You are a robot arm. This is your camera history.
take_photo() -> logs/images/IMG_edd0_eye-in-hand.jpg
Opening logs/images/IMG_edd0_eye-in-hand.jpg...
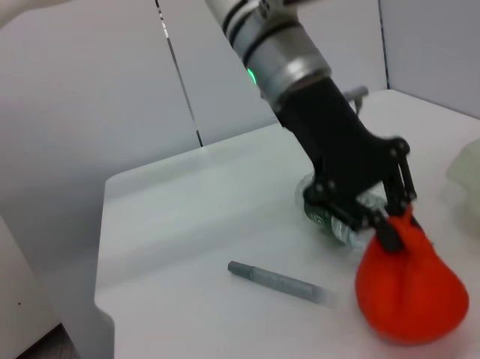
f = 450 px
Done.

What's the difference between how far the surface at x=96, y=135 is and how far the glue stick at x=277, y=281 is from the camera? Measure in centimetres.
Depth difference is 38.3 cm.
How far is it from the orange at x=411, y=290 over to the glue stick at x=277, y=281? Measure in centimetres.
Looks like 15.3 cm.
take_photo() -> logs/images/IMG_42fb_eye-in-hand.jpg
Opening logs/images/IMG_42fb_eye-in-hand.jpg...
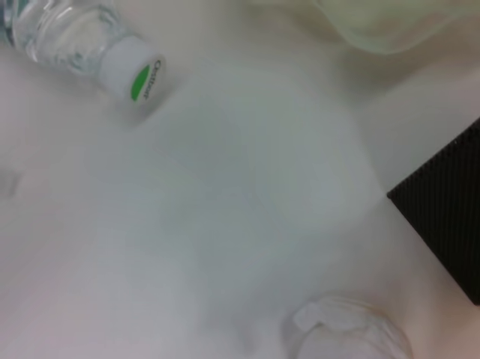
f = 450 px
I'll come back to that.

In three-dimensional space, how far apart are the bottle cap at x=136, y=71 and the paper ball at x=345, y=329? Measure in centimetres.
roughly 16.3 cm
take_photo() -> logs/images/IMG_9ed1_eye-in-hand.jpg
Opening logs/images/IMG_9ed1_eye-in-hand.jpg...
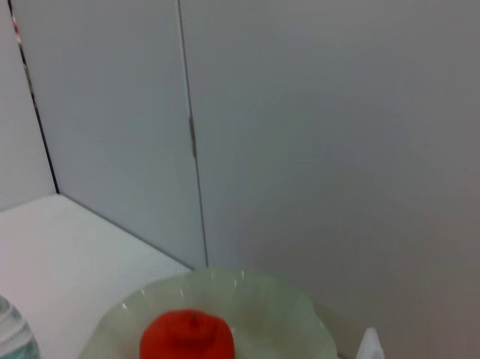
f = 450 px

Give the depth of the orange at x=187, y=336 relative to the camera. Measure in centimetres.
About 39.1 cm from the camera.
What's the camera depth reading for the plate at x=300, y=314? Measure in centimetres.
It's 42.8 cm away.
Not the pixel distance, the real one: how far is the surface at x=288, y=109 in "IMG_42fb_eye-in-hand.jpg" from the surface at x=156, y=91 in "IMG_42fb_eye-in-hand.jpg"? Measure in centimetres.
About 7.5 cm, straight-line.
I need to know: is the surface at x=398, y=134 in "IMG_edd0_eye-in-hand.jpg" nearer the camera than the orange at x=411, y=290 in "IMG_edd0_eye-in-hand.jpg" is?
no
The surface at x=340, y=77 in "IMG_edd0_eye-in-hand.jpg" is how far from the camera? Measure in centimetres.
Depth: 91.4 cm.
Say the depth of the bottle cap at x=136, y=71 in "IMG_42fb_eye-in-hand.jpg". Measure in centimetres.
Around 22.0 cm.
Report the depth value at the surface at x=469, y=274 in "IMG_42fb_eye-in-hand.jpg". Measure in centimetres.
That's 21.7 cm.
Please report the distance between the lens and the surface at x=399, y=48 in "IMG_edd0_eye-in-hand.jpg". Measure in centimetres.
It's roughly 85.7 cm from the lens.
